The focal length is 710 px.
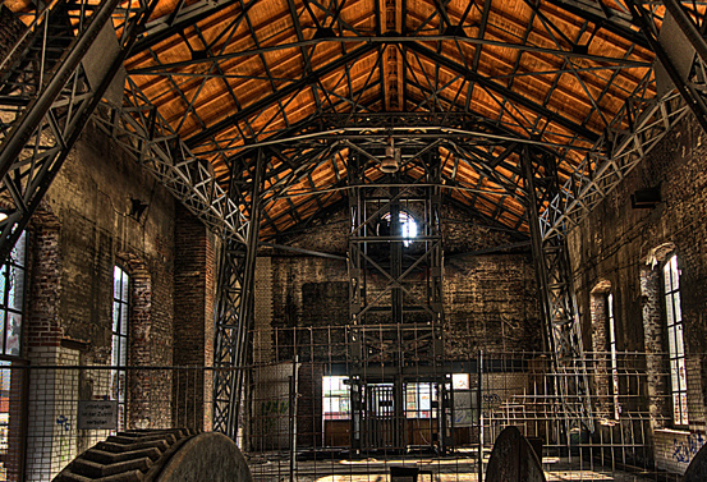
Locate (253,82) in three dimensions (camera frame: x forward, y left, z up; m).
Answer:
(16.65, 2.17, 3.48)

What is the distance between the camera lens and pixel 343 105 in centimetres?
1989

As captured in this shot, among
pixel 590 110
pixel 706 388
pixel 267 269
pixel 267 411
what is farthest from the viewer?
pixel 267 269

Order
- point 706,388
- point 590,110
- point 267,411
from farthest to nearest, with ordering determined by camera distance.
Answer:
1. point 267,411
2. point 590,110
3. point 706,388

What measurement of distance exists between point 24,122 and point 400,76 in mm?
13282

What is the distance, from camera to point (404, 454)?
52.1ft

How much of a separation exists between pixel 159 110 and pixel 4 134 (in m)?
7.26

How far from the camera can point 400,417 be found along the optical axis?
53.4 feet

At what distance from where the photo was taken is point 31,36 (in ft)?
28.4

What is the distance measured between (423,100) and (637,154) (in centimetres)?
828

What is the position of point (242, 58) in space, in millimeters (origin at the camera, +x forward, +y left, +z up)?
(13364, 1937, 3212)

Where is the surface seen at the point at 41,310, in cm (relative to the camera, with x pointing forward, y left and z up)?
(1177, 498, -118)

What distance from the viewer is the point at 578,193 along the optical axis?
15.4 m

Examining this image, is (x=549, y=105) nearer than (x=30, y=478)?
No

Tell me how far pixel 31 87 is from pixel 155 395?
8831 millimetres

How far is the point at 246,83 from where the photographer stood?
1654 cm

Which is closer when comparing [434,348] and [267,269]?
[434,348]

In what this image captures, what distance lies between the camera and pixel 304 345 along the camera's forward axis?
24111mm

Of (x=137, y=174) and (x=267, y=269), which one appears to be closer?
(x=137, y=174)

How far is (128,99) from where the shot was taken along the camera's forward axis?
43.5ft

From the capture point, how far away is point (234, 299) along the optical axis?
55.4 ft

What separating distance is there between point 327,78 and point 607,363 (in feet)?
32.8

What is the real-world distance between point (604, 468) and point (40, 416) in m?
10.4
